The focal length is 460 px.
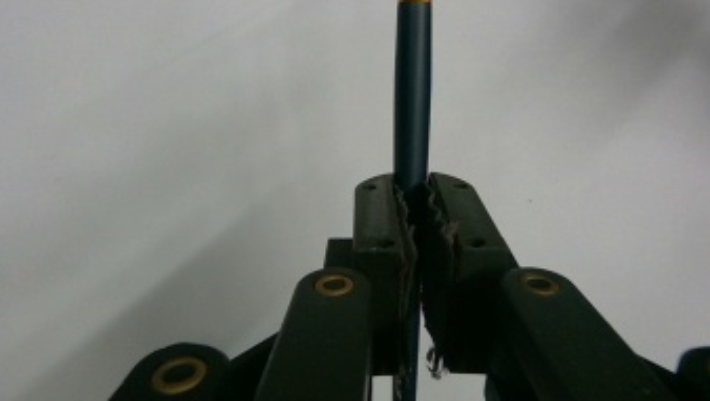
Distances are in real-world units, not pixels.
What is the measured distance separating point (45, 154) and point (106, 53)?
5.1 cm

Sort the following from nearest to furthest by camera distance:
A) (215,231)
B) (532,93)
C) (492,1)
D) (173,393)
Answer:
(173,393) → (215,231) → (532,93) → (492,1)

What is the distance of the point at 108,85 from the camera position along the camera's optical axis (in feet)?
0.622

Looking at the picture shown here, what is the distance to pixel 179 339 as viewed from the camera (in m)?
0.160

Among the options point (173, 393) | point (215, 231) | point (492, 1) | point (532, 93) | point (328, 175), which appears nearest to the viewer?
point (173, 393)

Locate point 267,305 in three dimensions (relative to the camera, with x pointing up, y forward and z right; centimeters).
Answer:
(-3.9, 17.1, -3.2)

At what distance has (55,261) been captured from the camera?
6.29 inches

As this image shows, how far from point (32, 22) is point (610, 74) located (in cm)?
29.8

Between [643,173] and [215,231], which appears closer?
[215,231]

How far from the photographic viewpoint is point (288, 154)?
0.197 metres

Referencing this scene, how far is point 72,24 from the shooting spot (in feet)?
0.644

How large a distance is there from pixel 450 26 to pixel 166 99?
15.4 cm

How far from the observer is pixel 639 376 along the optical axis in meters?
0.050

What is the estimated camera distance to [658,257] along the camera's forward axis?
0.739ft

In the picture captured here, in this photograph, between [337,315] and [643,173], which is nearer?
[337,315]

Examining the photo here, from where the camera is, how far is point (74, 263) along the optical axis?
0.161 meters

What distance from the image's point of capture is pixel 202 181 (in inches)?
7.21

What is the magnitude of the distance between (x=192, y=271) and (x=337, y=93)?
0.103 meters

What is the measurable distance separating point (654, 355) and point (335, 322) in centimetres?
20.6

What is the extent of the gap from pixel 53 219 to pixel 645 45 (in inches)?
13.34

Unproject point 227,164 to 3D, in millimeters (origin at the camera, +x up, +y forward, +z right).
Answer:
(15, 189, -52)

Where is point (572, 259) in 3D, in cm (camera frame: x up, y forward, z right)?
(-2.8, 21.2, 10.3)

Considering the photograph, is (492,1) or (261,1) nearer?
(261,1)
